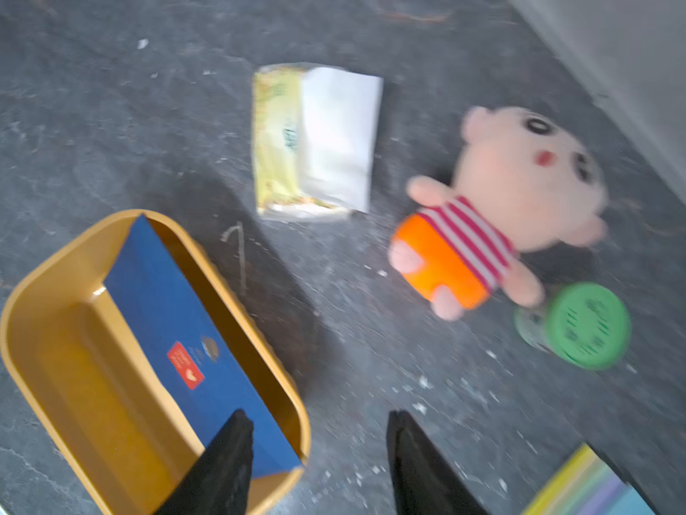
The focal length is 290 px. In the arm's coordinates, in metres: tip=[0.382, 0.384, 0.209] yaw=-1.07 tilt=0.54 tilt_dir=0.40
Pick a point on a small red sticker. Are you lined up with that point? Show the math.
Small red sticker: at (187, 365)
Going straight down, the gripper lands at: (317, 326)
Offset right in the image ≈ -0.113 m
Offset up in the image ≈ -0.026 m
Image right, in the arm's axes = (cos(yaw), sin(yaw)) = (cos(-1.07), sin(-1.07)) = (0.480, -0.877)
Image up, in the arm's axes = (-sin(yaw), cos(yaw)) = (0.877, 0.480)
Move = offset right × image right + offset up × image up = -0.113 × (0.480, -0.877) + (-0.026) × (0.877, 0.480) = (-0.077, 0.087) m
Target = tip + move = (0.382, 0.384) + (-0.077, 0.087) = (0.305, 0.471) m
Length of the move = √((-0.077)² + 0.087²) = 0.116 m
Lined up (within 0.02 m)? 0.116 ≥ 0.02, so no
